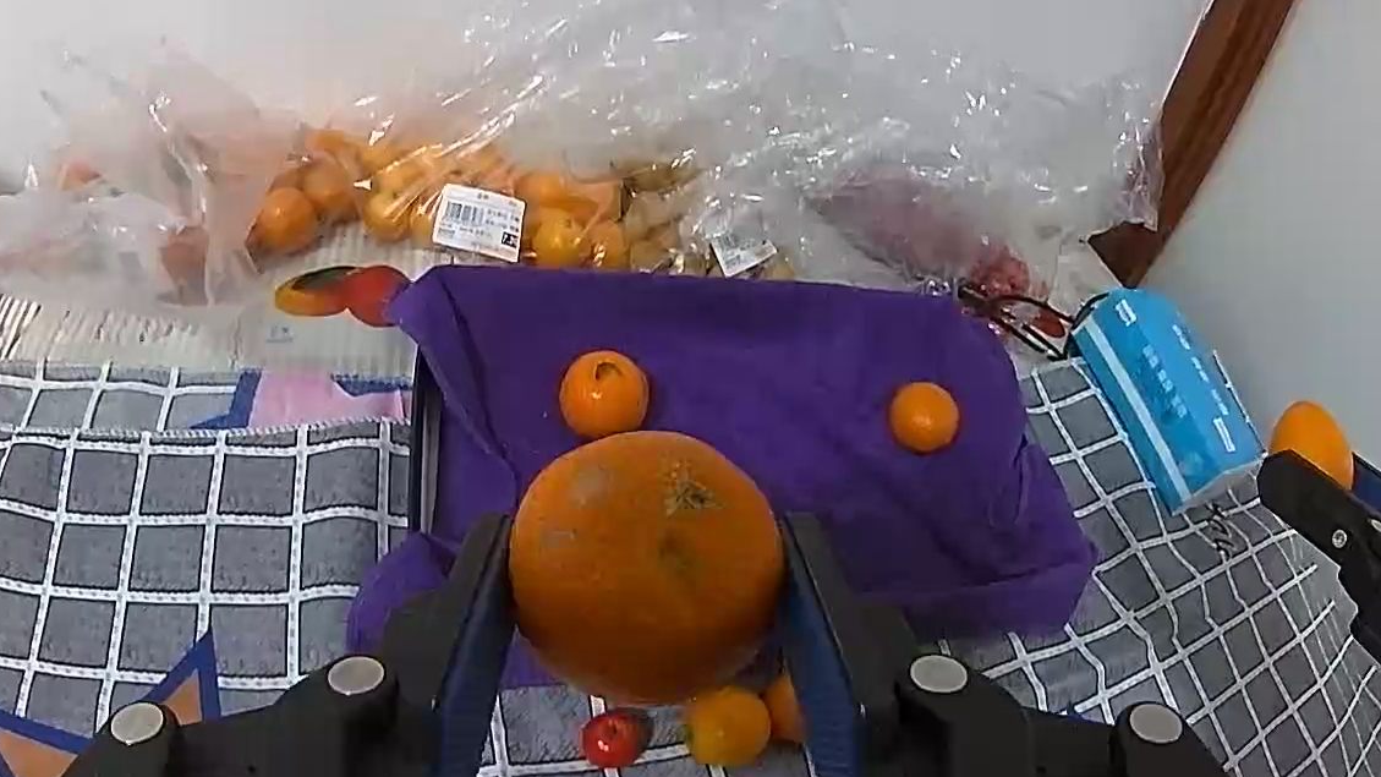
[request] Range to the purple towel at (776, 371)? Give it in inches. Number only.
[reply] 16.6
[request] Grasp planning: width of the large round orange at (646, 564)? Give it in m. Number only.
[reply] 0.038
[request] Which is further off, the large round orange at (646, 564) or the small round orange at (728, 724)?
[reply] small round orange
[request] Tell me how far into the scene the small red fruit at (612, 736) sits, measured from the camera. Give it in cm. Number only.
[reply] 25.6
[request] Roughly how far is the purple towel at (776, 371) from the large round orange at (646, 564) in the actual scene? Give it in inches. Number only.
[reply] 13.1
